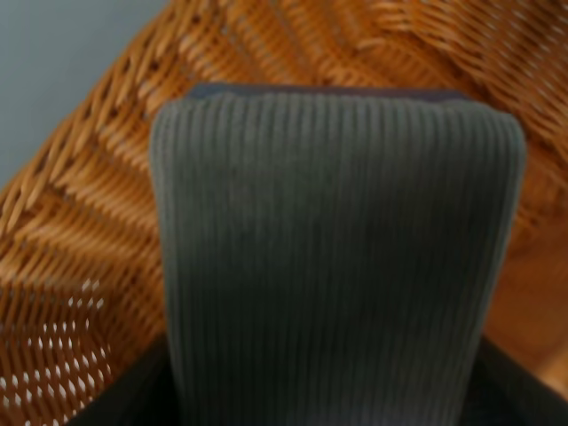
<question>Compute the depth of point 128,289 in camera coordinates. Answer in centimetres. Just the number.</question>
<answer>28.9</answer>
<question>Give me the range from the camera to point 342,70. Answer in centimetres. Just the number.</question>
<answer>27.6</answer>
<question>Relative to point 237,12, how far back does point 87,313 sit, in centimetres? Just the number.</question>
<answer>5.0</answer>
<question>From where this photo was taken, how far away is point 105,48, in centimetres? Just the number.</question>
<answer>31.8</answer>
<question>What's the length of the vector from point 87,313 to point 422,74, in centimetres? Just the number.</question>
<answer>21.1</answer>
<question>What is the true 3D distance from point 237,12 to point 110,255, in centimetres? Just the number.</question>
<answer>13.7</answer>
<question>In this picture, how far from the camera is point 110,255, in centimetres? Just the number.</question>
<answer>28.2</answer>
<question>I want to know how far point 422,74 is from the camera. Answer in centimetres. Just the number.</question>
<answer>26.6</answer>
